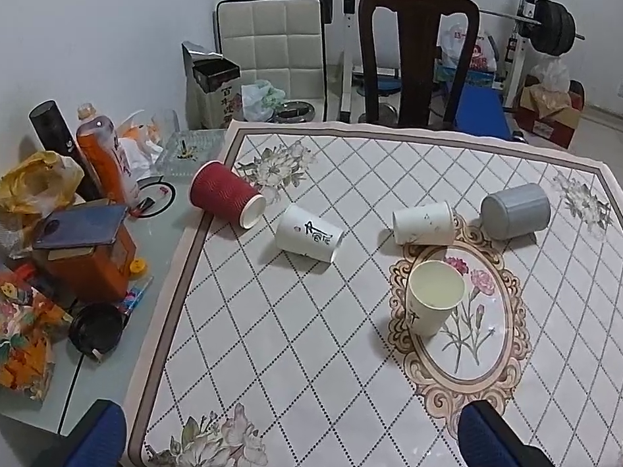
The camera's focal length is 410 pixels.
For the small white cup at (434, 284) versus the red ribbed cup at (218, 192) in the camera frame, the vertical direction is down.
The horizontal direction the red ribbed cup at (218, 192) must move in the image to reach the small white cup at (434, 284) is right.
